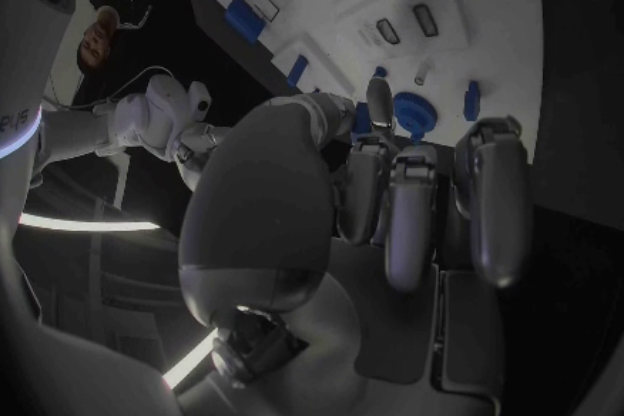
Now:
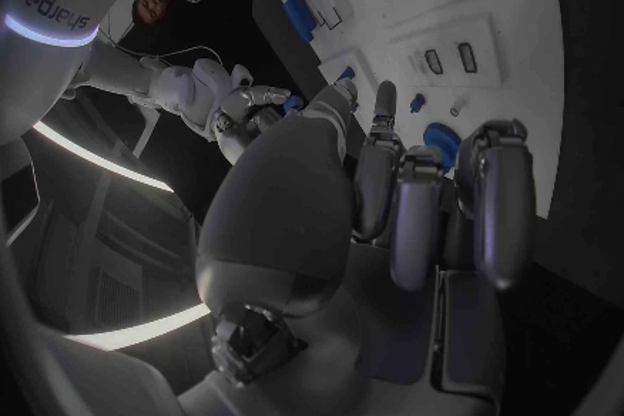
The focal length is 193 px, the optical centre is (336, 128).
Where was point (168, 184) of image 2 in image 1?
[154, 221]
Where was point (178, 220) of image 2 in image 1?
[174, 252]
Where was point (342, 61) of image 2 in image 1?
[293, 50]
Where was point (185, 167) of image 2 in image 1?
[166, 199]
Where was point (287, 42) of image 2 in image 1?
[235, 42]
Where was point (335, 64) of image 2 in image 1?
[287, 55]
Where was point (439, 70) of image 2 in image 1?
[395, 39]
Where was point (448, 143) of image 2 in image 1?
[418, 111]
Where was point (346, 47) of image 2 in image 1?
[293, 35]
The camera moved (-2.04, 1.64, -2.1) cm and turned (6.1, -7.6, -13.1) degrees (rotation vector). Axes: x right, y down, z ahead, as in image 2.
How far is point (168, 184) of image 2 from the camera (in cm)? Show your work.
Same point in image 1: (154, 221)
Lens distortion: too large to triangulate
Depth by eye ≈ 102.6 cm
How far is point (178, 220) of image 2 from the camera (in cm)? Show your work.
Same point in image 1: (174, 252)
Lens distortion: too large to triangulate
Depth by eye ≈ 206.0 cm
